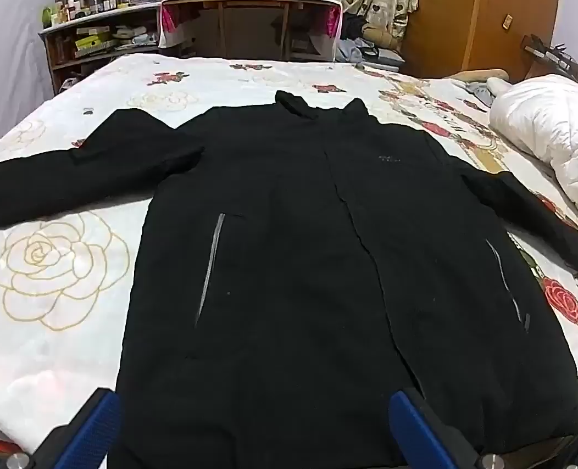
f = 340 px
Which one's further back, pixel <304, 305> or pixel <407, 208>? pixel <407, 208>
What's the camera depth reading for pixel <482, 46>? about 129.1 cm
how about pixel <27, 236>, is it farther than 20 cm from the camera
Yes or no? yes
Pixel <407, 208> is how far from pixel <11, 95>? about 180.3 cm
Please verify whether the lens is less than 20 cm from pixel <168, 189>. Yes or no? no
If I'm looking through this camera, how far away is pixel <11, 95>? about 115.4 cm
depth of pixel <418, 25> about 174.5 cm
